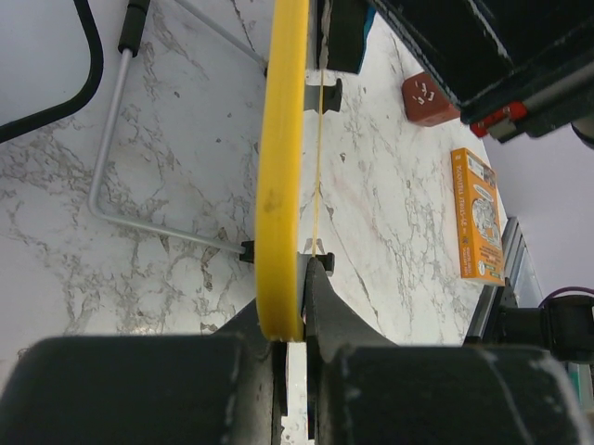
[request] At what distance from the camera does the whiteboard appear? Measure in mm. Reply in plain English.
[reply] The camera can't see the whiteboard from here.
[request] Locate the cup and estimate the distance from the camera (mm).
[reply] I'd need a view that shows the cup, and this one doesn't.
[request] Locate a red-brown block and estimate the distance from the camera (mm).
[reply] (427, 97), 443mm
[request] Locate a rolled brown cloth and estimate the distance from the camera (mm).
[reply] I can't spot any rolled brown cloth.
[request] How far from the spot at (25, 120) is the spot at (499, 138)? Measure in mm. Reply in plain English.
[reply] The spot at (25, 120) lies at a distance from the spot at (499, 138) of about 203mm.
